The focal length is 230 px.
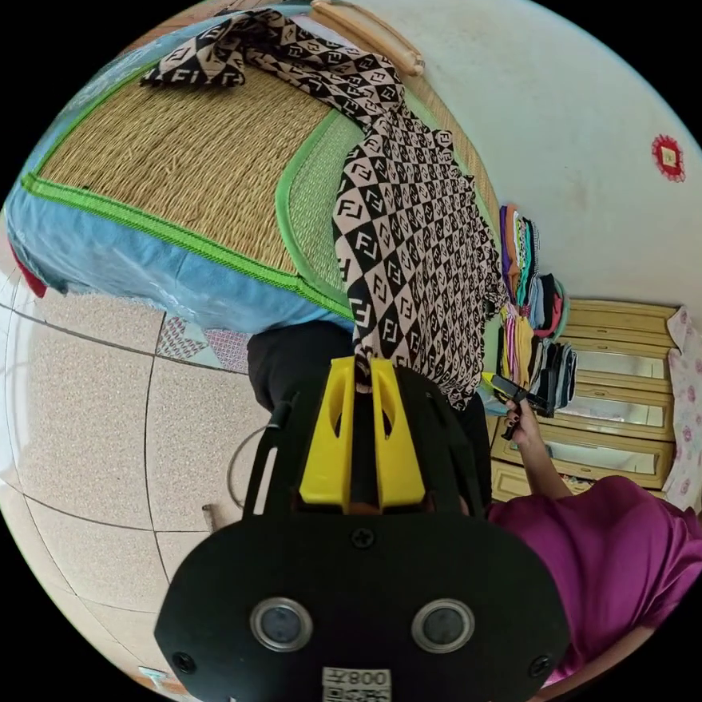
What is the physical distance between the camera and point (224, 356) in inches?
22.78

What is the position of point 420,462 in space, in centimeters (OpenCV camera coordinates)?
(2.3, 3.7, 6.7)

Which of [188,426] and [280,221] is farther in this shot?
[188,426]

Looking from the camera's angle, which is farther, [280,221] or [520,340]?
[520,340]

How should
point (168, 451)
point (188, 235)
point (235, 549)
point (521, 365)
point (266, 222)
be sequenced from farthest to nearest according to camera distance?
point (521, 365) → point (168, 451) → point (266, 222) → point (188, 235) → point (235, 549)

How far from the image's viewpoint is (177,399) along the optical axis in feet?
1.650

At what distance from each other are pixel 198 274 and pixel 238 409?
56.7 cm

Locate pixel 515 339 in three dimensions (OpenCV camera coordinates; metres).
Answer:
(0.709, -0.060, 0.820)

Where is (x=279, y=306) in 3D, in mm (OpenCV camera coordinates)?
(-69, -44, 213)

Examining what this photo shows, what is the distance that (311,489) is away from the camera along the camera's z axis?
61mm

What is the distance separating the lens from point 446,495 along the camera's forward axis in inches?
2.21

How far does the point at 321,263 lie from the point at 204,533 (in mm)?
929

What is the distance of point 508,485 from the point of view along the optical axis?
1459mm

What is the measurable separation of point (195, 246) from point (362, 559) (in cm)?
20.2

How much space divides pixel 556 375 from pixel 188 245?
1836 millimetres

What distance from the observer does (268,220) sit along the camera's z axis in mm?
183

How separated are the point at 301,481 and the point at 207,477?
748mm

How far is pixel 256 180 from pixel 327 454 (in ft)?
0.782

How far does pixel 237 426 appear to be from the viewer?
0.624 meters

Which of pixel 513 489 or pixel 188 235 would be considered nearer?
pixel 188 235

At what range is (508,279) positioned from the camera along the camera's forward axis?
960 mm

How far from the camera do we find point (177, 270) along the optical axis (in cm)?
14.7

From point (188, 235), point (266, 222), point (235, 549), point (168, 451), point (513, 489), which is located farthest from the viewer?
point (513, 489)
